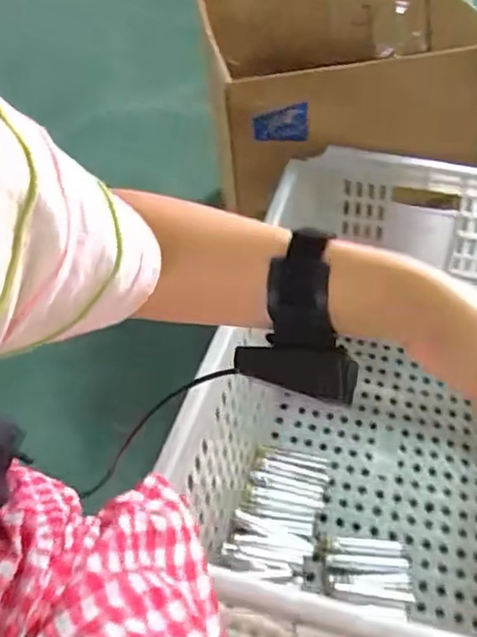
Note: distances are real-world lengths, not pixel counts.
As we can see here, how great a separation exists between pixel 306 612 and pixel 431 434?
406 mm

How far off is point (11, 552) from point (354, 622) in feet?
0.73

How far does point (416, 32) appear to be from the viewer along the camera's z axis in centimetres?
87.5

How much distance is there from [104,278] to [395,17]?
826mm

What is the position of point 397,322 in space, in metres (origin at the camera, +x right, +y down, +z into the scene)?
(0.091, 0.002, 0.334)

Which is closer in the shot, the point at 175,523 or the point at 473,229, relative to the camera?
the point at 175,523

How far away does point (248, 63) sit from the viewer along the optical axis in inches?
36.62

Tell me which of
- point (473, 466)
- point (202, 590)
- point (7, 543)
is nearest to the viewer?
point (7, 543)

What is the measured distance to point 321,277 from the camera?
337 mm

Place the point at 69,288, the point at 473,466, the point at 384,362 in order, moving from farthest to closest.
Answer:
the point at 384,362, the point at 473,466, the point at 69,288

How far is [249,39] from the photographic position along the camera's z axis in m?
0.90

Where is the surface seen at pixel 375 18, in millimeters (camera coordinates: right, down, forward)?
(217, -476, 859)

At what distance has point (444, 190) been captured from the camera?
2.368 ft

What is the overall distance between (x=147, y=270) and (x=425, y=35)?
0.82m

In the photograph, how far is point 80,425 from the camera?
825 millimetres

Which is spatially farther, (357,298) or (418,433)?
(418,433)

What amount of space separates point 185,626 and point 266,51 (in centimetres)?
81.0

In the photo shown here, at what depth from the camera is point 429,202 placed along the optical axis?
2.476 feet

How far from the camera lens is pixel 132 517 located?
427 millimetres

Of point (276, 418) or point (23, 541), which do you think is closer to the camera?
point (23, 541)

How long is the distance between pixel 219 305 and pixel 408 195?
48.1 centimetres

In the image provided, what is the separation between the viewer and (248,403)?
687 millimetres

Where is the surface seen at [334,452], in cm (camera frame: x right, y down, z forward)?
(12.5, 16.5, 78.2)
